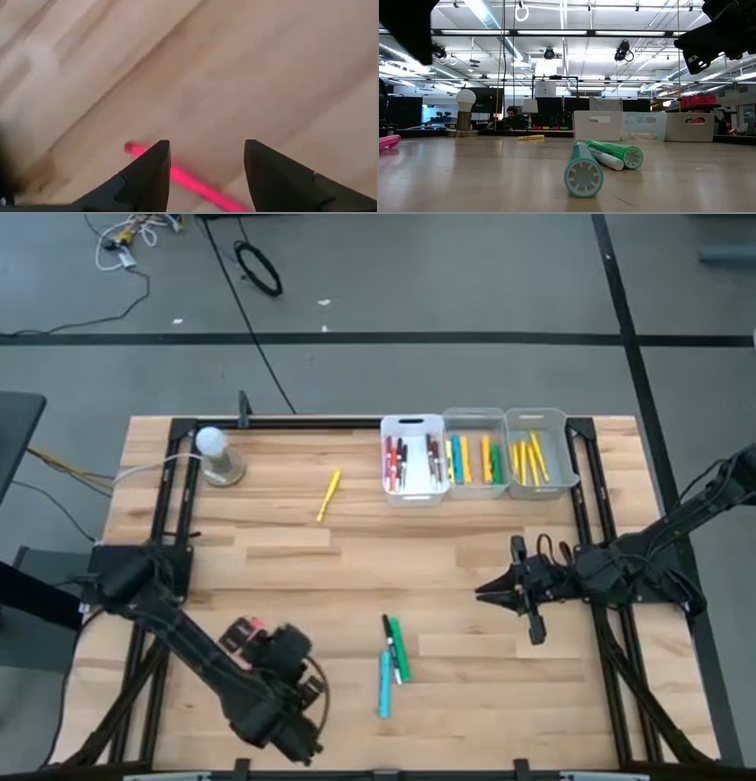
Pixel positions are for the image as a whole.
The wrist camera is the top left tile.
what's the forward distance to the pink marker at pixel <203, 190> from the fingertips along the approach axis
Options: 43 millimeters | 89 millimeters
89 millimeters
